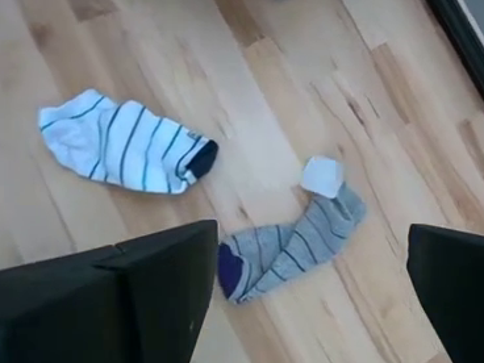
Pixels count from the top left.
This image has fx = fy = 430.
Can you estimate how wide the white sock at <128, 147> actually is? (in mm) Leave out the unit.
=> 75
Estimate how far from the lens the grey sock at <270, 253> is. (in mm) Leave out the unit.
=> 401
Can you tell how far the white sock at <128, 147> is from the camera? (in mm) Leave out the unit.
=> 372
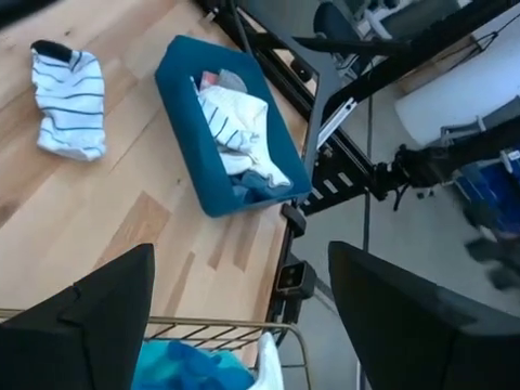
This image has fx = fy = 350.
Can you estimate how wide the sock at <67, 75> actually is? (in mm) Leave out the unit.
=> 71
Estimate how far from the lens the blue bin at <193, 57> is. (in mm) Leave out the unit.
=> 517
Can you tell how far the white cloth at <234, 109> is from the camera? (in mm) Leave out the unit.
=> 508
